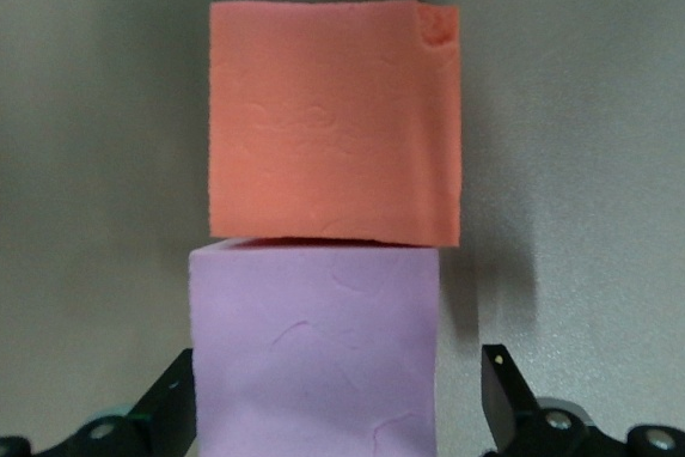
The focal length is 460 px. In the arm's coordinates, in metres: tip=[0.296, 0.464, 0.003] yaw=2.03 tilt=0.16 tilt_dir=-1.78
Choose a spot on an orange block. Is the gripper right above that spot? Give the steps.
Orange block: pixel (334, 122)
Spot straight below the gripper: (346, 352)
Offset right in the image ≈ 0.007 m (measured in the arm's xy plane; from this camera angle, the point appears left of the landing spot)
Offset up in the image ≈ 0.076 m
Image right, in the arm's axes = (cos(yaw), sin(yaw)) = (cos(2.03), sin(2.03)) = (-0.443, 0.896)
Image up, in the arm's axes = (-sin(yaw), cos(yaw)) = (-0.896, -0.443)
Move = offset right × image right + offset up × image up = 0.007 × (-0.443, 0.896) + 0.076 × (-0.896, -0.443) = (-0.071, -0.027) m
Target = tip + move = (0.296, 0.464) + (-0.071, -0.027) = (0.225, 0.437) m
Distance to move = √((-0.071)² + (-0.027)²) = 0.076 m
Lined up (within 0.02 m)? 0.076 ≥ 0.02, so no
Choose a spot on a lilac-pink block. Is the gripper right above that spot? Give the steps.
Lilac-pink block: pixel (316, 360)
Spot straight below the gripper: (346, 352)
Offset right in the image ≈ 0.003 m
Offset up in the image ≈ 0.017 m
Image right, in the arm's axes = (cos(yaw), sin(yaw)) = (cos(2.03), sin(2.03)) = (-0.443, 0.896)
Image up, in the arm's axes = (-sin(yaw), cos(yaw)) = (-0.896, -0.443)
Move = offset right × image right + offset up × image up = 0.003 × (-0.443, 0.896) + 0.017 × (-0.896, -0.443) = (-0.017, -0.005) m
Target = tip + move = (0.296, 0.464) + (-0.017, -0.005) = (0.279, 0.459) m
Distance to move = √((-0.017)² + (-0.005)²) = 0.018 m
Lined up (within 0.02 m)? 0.018 < 0.02, so yes
